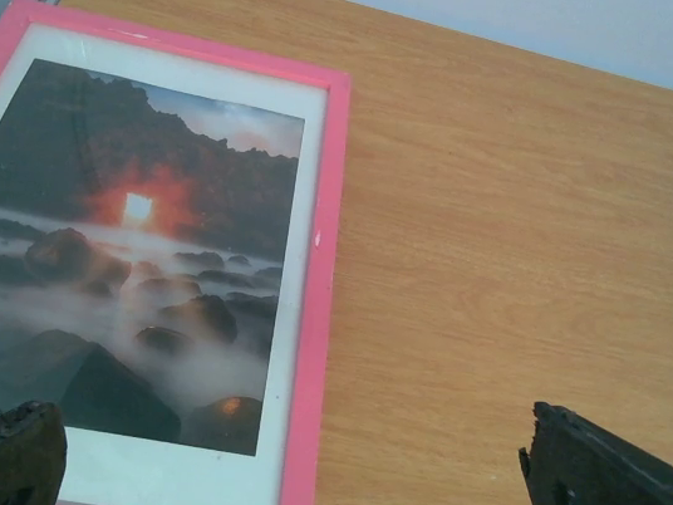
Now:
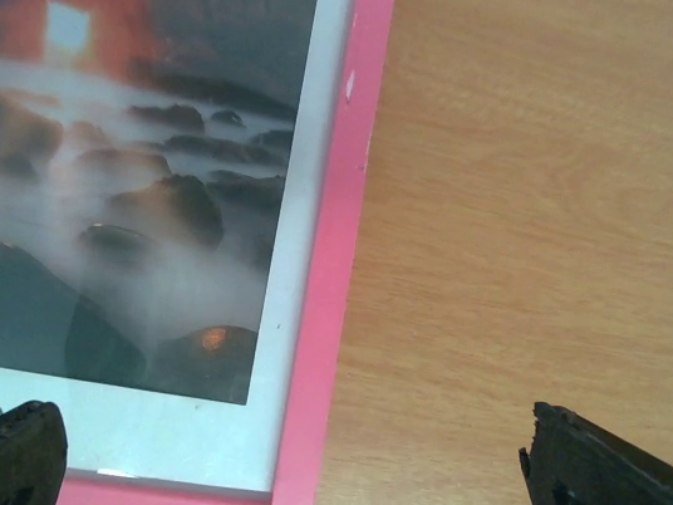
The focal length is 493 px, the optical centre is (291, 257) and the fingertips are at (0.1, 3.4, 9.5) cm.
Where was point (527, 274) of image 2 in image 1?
[452, 363]
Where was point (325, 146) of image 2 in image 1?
[304, 276]
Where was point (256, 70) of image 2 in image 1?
[257, 232]
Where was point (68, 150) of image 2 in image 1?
[134, 279]
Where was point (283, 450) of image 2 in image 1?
[284, 493]
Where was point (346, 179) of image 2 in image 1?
[319, 297]
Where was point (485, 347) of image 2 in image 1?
[429, 416]
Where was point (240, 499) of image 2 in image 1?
out of view
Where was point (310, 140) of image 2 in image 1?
[294, 272]
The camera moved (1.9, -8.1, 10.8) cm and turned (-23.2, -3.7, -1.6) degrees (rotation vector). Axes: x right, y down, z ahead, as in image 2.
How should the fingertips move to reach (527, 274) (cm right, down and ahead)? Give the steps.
Match in image 1: (452, 363)
Lens distortion: small
Corrected for the turn = (452, 363) rotated by (23.2, 3.7, 1.6) degrees = (487, 166)
Disparity in y = 166 - 274 = -108 px
Pixels from centre = 166 - 257 = -91 px
Depth = (focal length * move down - pixels from centre * move ahead) / disparity = (493 * (-8.1) - (-91) * 10.8) / (-108) = (-3993.3 - (-982.8)) / (-108) = -3010.5 / (-108) = 27.9 cm
Right of the camera = (x - centre x) * depth / focal length = (527 - 291) * 27.9 / 493 = 13.4 cm
Down from the camera = (y - centre y) * depth / focal length = (274 - 257) * 27.9 / 493 = 1.0 cm
From the fingertips = (right, down, depth) - fingertips = (13.4, 1.0, 27.9) - (0.1, 3.4, 9.5) = (13.3, -2.4, 18.4) cm
Would closing now pinch that exact spot? no
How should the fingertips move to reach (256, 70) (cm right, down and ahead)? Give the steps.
Match in image 1: (257, 232)
Lens distortion: small
Corrected for the turn = (257, 232) rotated by (23.2, 3.7, 1.6) degrees = (291, 15)
Disparity in y = 15 - 70 = -55 px
Pixels from centre = 15 - 257 = -242 px
Depth = (focal length * move down - pixels from centre * move ahead) / disparity = (493 * (-8.1) - (-242) * 10.8) / (-55) = (-3993.3 - (-2613.6)) / (-55) = -1379.7 / (-55) = 25.1 cm
Right of the camera = (x - centre x) * depth / focal length = (256 - 291) * 25.1 / 493 = -1.8 cm
Down from the camera = (y - centre y) * depth / focal length = (70 - 257) * 25.1 / 493 = -9.5 cm
From the fingertips = (right, down, depth) - fingertips = (-1.8, -9.5, 25.1) - (0.1, 3.4, 9.5) = (-1.9, -12.9, 15.6) cm
Would closing now pinch that exact spot? no
